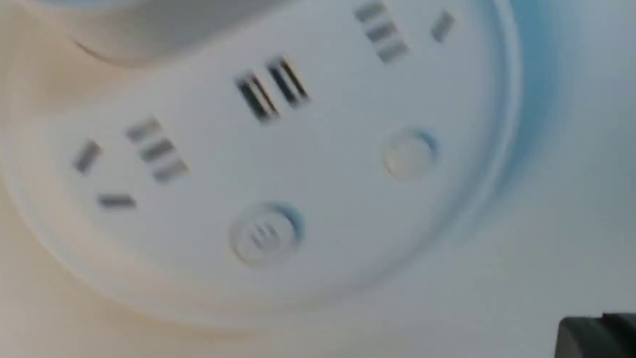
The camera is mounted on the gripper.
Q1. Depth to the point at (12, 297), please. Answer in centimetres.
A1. Looks like 16.2 cm.

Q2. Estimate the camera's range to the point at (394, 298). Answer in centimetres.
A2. 17.1 cm or so.

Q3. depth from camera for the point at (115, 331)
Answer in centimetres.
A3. Around 16.6 cm.

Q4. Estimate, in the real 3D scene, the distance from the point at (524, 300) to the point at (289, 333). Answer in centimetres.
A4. Roughly 6.4 cm.

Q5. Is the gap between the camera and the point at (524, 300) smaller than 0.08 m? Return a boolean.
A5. False

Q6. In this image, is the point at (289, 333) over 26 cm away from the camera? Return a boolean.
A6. False

